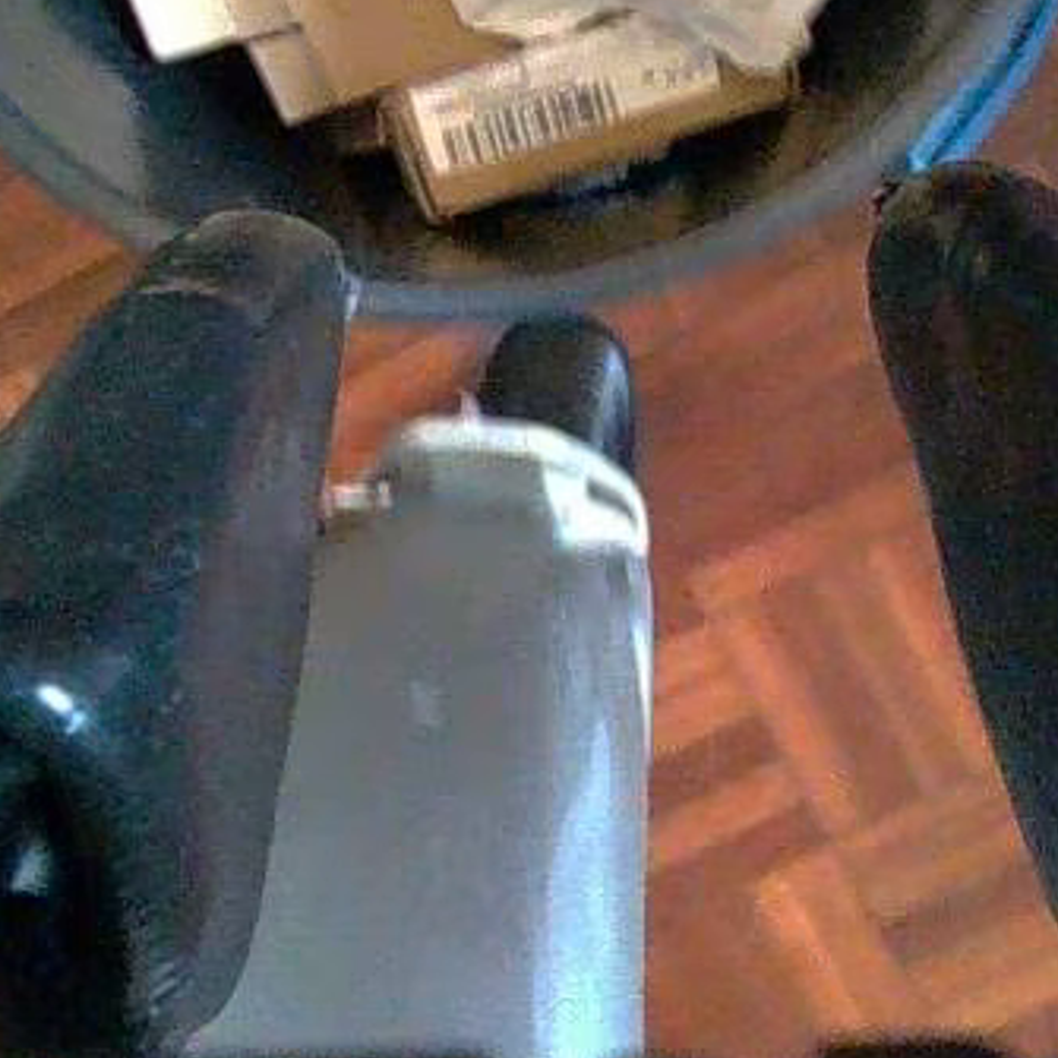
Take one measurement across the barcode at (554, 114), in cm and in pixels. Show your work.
Actual size: about 4.6 cm
Edge pixels: (447, 150), (615, 94)
Size in the image = sqrt((615 - 447)^2 + (150 - 94)^2) = 177 px
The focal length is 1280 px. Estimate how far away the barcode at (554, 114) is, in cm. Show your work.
Distance = focal length * actual size / size in the image = 1280 * 4.6 / 177 = 33.3 cm
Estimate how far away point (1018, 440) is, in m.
0.077
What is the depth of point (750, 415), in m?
0.572
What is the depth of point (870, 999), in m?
0.600
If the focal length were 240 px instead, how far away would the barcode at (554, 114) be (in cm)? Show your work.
Distance = focal length * actual size / size in the image = 240 * 4.6 / 177 = 6.2 cm
